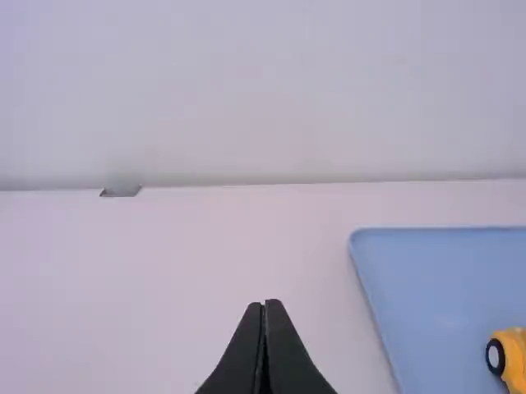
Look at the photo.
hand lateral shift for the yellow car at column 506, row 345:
0.205 m to the right
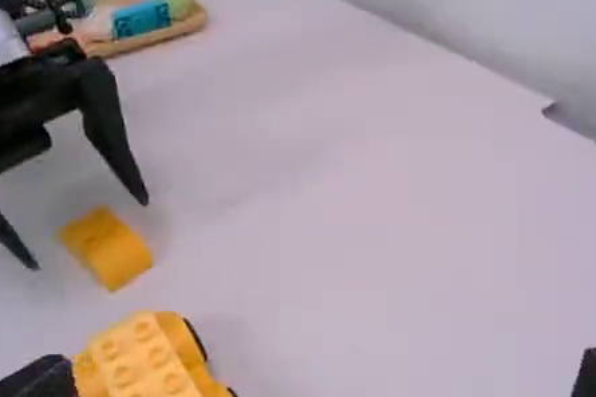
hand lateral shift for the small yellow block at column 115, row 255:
0.127 m to the left
